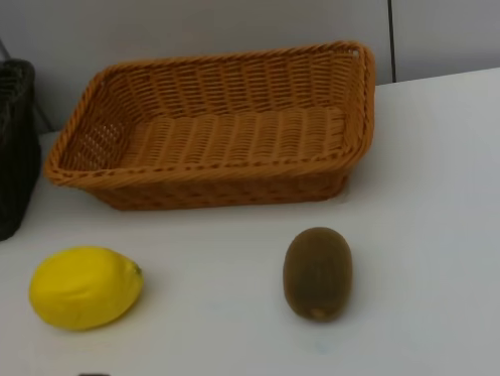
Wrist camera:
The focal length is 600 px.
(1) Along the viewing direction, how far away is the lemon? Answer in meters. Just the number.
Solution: 0.450
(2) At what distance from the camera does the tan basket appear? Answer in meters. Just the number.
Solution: 0.644
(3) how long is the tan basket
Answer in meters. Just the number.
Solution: 0.293
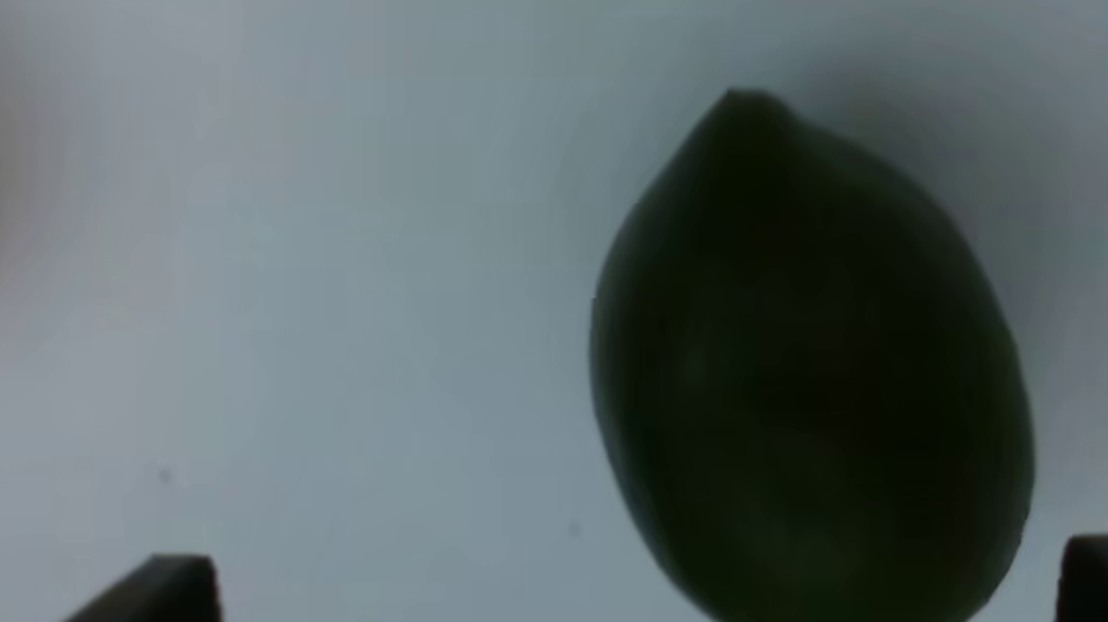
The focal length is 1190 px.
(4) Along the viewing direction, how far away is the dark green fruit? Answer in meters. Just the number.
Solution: 0.146
